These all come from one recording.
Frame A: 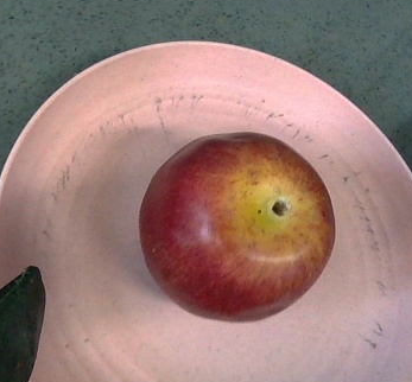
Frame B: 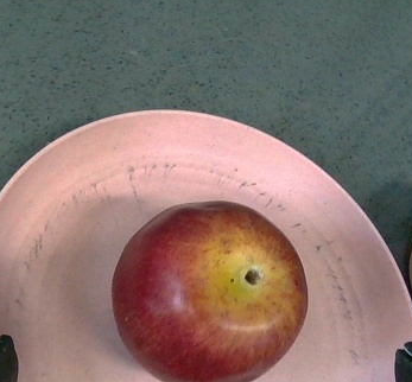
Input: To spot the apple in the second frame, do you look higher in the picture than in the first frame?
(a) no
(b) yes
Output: a
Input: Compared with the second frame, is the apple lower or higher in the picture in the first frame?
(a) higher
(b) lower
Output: a
